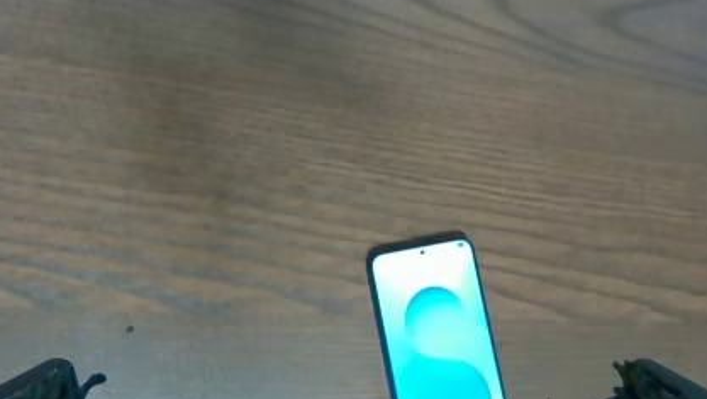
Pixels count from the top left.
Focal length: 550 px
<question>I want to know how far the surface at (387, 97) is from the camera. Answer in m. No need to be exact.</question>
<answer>0.38</answer>
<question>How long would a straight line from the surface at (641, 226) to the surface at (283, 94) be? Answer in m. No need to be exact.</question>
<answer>0.29</answer>
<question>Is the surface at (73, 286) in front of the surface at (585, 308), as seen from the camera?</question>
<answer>yes</answer>
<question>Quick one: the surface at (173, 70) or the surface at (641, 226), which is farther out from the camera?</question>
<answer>surface at (641, 226)</answer>
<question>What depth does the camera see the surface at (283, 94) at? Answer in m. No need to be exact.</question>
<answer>0.36</answer>
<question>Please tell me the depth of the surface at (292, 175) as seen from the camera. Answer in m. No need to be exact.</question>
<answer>0.35</answer>
